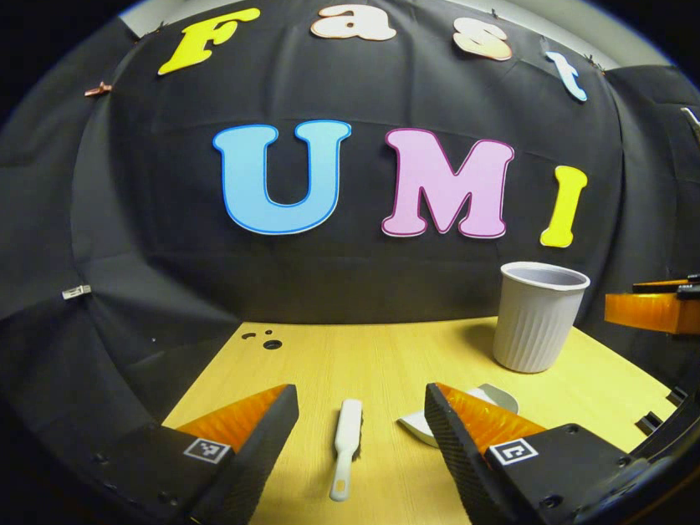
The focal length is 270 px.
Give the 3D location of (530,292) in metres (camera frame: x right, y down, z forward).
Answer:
(0.360, 0.065, 0.444)

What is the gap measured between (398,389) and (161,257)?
0.73m

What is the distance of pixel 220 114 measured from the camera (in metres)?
0.50

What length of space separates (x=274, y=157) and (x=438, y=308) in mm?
647

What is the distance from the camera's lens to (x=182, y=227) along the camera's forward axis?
2.003ft

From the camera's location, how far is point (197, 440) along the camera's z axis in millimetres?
69

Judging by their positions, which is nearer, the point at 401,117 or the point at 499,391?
the point at 499,391

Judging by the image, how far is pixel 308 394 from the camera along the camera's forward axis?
48.5 cm

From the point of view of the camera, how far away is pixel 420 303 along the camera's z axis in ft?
2.45

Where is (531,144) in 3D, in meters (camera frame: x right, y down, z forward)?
(0.499, -0.379, 0.549)

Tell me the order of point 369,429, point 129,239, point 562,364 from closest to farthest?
point 369,429
point 562,364
point 129,239

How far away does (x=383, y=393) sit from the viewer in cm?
48.6

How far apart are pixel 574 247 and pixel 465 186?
0.49 m

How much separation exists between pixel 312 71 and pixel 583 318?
1233 mm

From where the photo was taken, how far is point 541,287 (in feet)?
1.38

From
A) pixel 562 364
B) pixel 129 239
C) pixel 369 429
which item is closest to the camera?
pixel 369 429

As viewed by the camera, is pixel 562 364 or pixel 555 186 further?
pixel 555 186

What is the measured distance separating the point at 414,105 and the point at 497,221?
402mm

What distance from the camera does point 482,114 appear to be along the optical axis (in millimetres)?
527

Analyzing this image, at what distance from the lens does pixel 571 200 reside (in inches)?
23.65

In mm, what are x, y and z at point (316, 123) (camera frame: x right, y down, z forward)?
(-79, -362, 534)

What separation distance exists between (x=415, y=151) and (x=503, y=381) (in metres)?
0.64

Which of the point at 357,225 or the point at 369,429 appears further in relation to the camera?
the point at 357,225
